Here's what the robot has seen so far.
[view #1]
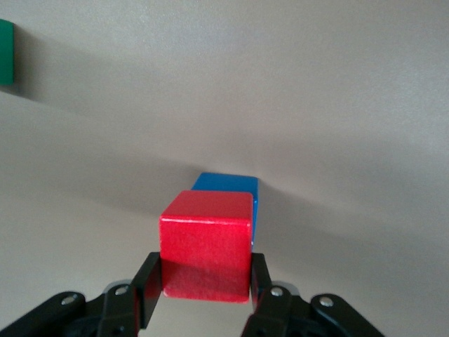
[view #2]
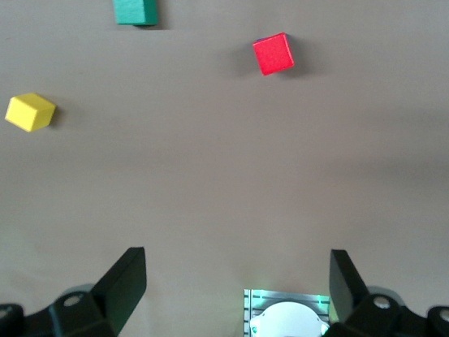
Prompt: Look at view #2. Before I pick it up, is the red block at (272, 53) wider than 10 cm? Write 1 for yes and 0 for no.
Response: 0

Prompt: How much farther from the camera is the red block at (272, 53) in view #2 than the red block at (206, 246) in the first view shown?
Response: 33.8 cm.

